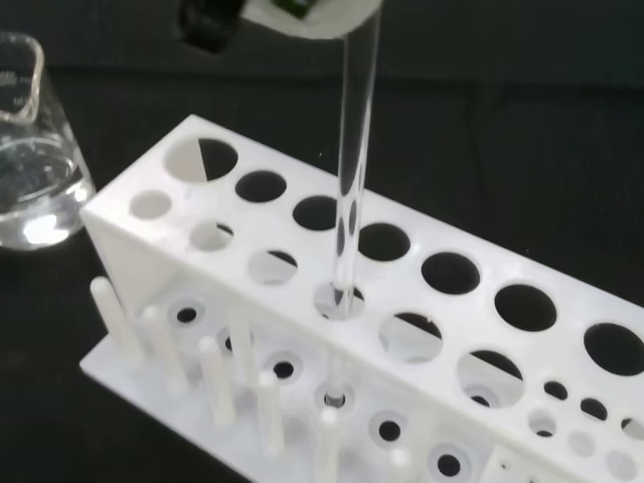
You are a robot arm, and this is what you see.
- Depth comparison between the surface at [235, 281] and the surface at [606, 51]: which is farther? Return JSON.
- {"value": "surface at [606, 51]"}
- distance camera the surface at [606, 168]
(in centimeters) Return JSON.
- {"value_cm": 39.0}
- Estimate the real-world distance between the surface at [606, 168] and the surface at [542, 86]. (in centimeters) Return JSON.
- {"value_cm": 8.6}
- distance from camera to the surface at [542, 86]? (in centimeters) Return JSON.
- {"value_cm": 44.2}
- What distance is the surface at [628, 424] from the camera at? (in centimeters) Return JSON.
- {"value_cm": 19.6}
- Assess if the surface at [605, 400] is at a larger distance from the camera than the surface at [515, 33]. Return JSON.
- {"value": false}
